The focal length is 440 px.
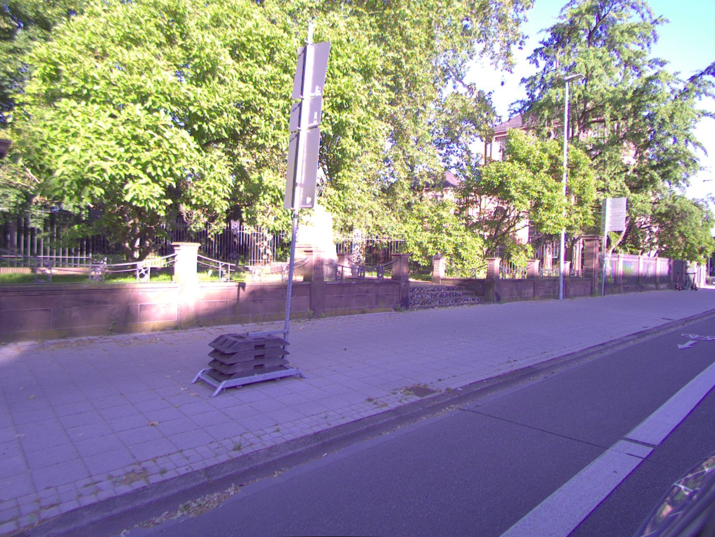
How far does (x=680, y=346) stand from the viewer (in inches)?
347

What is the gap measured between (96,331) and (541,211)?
1563cm

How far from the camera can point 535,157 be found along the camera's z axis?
61.3ft

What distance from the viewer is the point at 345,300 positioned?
1048 cm

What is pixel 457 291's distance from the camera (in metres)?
14.9

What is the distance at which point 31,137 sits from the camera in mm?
5756

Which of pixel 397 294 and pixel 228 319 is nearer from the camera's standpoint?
pixel 228 319

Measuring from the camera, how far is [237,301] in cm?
847

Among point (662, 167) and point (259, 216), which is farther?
point (662, 167)

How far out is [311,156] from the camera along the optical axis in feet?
16.8

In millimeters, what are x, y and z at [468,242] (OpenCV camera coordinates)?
(4538, -1034, 18618)

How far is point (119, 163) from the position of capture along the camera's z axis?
18.4 feet

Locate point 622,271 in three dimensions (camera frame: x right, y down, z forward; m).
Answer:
(13.92, 0.15, 24.27)

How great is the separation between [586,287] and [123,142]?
67.0ft

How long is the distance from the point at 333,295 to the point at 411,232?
10146 millimetres

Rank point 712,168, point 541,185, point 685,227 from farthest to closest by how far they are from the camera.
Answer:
1. point 685,227
2. point 712,168
3. point 541,185

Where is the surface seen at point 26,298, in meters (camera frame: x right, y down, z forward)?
(-4.75, 0.41, 6.10)

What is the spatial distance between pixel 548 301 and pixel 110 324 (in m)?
14.0

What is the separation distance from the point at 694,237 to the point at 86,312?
4077 centimetres

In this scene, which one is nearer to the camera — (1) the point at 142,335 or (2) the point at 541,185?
(1) the point at 142,335

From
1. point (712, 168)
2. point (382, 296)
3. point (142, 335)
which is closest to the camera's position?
point (142, 335)

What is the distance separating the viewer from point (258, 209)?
8.22 m

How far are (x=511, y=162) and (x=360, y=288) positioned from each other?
1098cm
